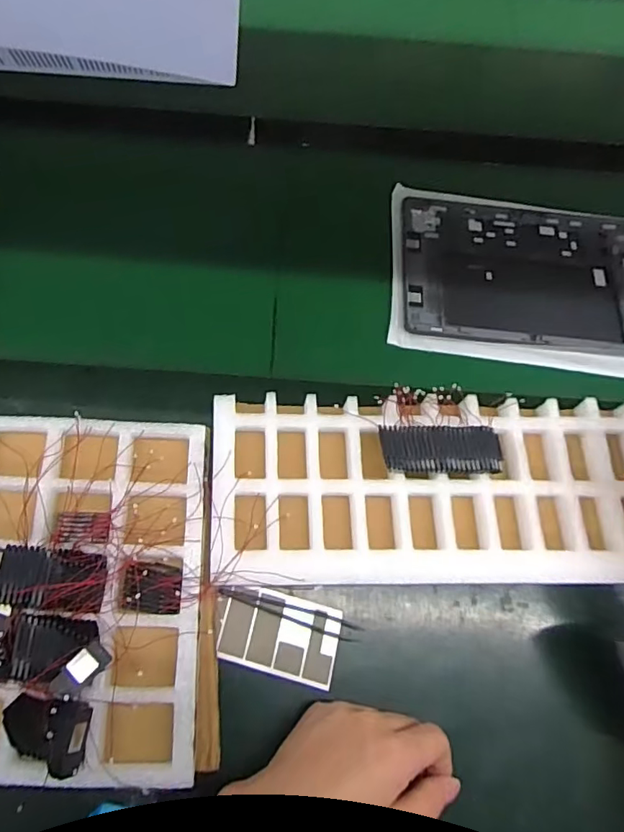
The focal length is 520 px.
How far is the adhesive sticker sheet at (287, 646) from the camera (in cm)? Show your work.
Opposite edges: (218, 616), (337, 652)
Physical size: about 9.6 cm
Size in the image = sqrt((337 - 218)^2 + (652 - 616)^2) = 124 px
Depth = focal length * physical size / size in the image = 520 * 9.6 / 124 = 40.3 cm
